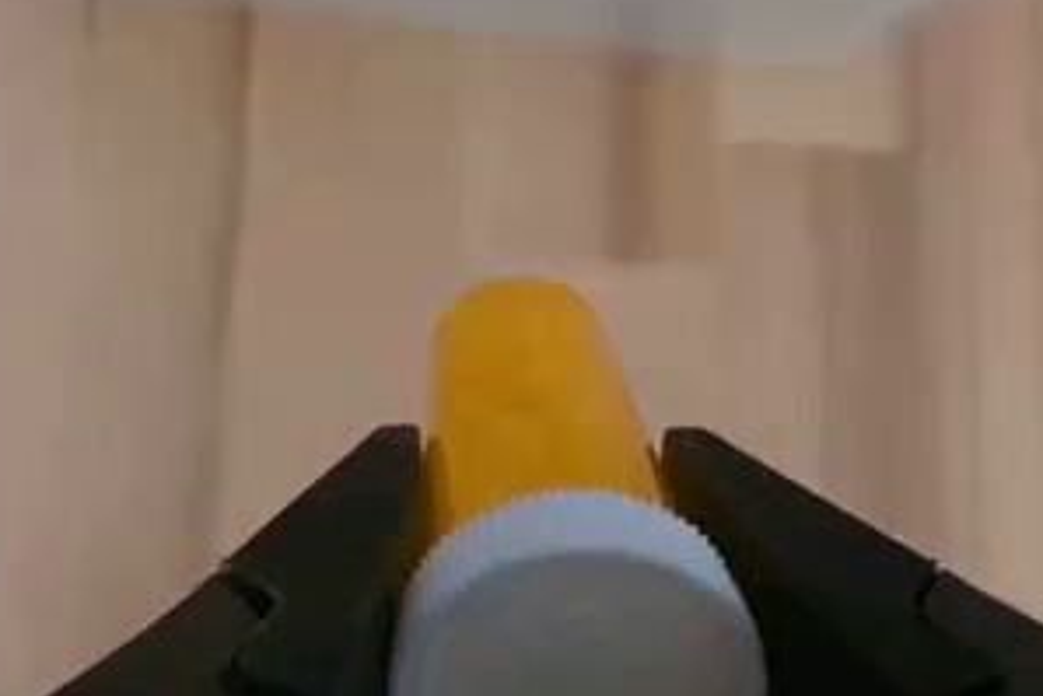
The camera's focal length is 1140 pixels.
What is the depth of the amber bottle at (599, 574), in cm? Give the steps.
Actual span ≈ 2.1 cm
Edges: (427, 552), (739, 592)
Span in pixels = √((739 − 427)² + (592 − 552)²) = 315 px
Distance = focal length × actual span / span in pixels = 1140 × 2.1 / 315 = 7.6 cm
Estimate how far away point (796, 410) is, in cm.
22.1
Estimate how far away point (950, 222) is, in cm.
23.3
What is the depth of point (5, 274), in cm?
20.9
